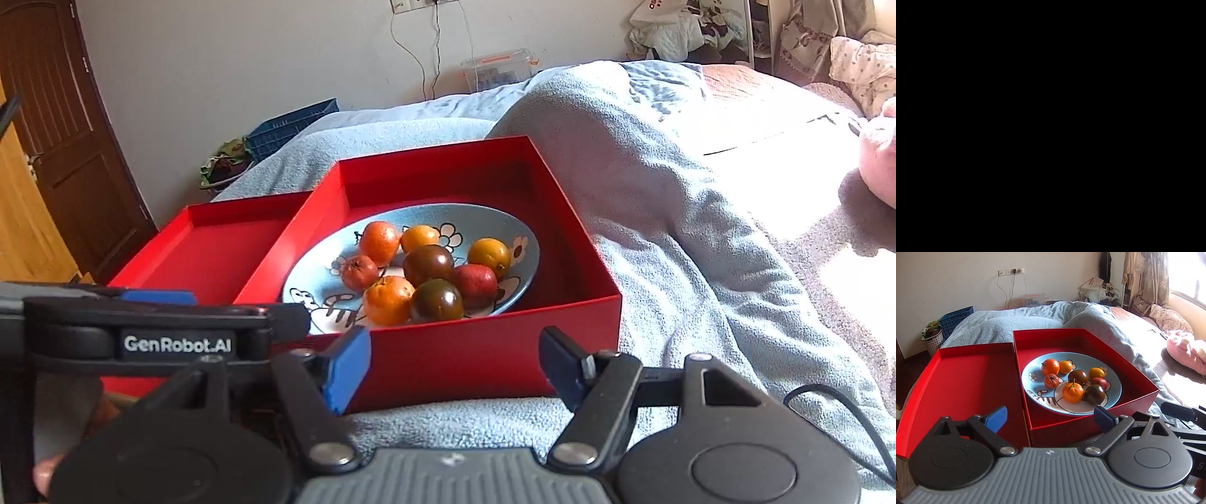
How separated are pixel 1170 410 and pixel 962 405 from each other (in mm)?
353

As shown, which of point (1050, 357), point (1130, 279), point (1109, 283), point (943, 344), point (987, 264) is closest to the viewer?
point (1050, 357)

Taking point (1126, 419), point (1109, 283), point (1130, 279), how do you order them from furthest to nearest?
1. point (1109, 283)
2. point (1130, 279)
3. point (1126, 419)

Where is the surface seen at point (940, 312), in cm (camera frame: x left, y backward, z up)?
(155.4, -145.7, 86.4)

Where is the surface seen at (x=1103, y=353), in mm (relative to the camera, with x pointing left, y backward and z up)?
(-142, -370, 56)

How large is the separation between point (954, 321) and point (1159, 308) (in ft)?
8.694

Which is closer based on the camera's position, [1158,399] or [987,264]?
[1158,399]

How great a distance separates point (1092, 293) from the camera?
1.948m

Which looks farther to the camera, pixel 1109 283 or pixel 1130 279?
pixel 1109 283

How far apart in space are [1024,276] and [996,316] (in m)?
1.270

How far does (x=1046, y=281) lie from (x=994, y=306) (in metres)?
0.823

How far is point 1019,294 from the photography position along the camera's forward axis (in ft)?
5.828

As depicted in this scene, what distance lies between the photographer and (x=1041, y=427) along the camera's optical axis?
0.507ft

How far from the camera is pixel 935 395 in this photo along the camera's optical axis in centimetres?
24.5

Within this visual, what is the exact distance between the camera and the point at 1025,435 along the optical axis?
0.680 feet

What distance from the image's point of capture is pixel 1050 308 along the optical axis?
1.088 m

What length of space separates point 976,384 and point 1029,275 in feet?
6.404

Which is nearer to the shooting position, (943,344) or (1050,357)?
(1050,357)

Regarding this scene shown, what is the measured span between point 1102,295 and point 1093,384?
2.220m

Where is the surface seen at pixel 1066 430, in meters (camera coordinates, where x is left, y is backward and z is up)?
(-0.020, -0.172, -0.070)

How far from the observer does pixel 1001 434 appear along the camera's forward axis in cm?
20.5

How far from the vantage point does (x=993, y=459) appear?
0.165 feet

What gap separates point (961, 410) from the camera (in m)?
0.231
